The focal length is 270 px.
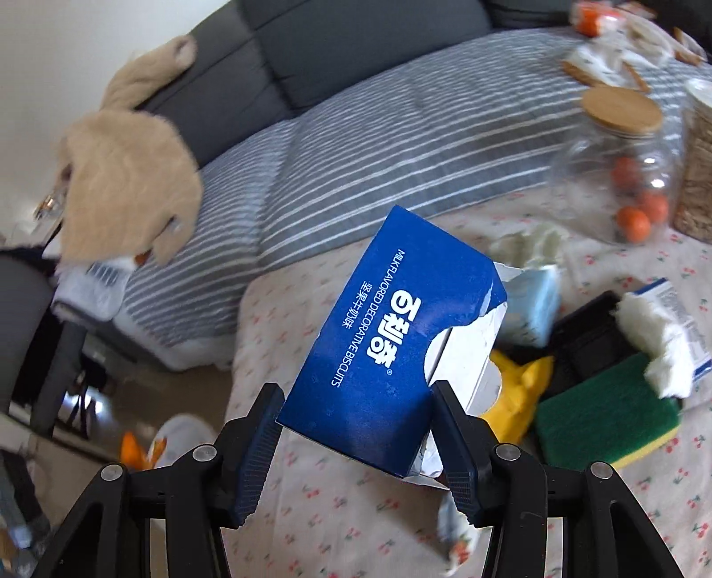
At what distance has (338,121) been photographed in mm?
564

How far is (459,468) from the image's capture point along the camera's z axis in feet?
0.252

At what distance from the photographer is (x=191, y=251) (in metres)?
0.544

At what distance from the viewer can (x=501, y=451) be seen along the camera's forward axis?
73 mm

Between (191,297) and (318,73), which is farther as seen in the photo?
(318,73)

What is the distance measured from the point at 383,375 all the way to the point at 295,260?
368 millimetres

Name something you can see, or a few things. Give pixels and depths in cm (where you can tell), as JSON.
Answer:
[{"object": "torn blue biscuit box", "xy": [383, 351], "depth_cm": 11.5}, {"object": "cherry-print cloth", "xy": [657, 500]}]

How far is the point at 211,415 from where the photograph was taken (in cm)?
80.7

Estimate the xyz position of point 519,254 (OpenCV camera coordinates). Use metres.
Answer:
(0.129, -0.034, 0.231)

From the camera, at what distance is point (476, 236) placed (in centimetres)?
32.5

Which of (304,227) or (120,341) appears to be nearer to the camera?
(304,227)

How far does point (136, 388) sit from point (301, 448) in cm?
119.9

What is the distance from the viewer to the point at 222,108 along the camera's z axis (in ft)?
2.356

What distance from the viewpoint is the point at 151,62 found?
563 mm

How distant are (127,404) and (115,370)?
0.322 m

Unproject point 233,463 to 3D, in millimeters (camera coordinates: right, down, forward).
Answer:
(-32, 43, 71)

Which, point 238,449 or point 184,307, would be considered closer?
point 238,449

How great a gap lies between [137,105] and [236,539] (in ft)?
3.521
